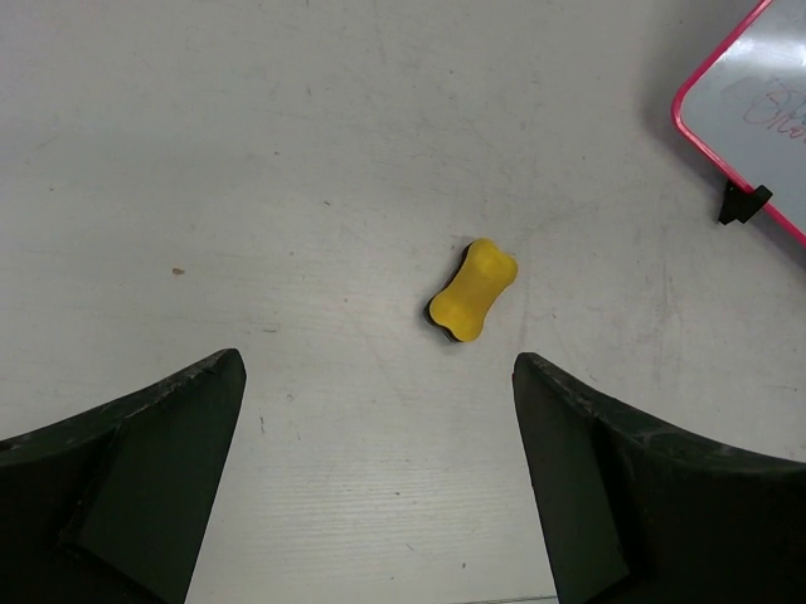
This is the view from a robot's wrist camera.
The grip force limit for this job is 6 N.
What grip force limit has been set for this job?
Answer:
6 N
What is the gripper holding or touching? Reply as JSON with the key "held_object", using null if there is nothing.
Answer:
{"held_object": null}
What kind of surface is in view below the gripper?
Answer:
A plain, light grey surface with small marks
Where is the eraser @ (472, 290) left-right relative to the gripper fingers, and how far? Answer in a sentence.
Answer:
My estimate is 2.3 inches right.
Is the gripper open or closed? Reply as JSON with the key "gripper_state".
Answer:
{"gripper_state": "open"}
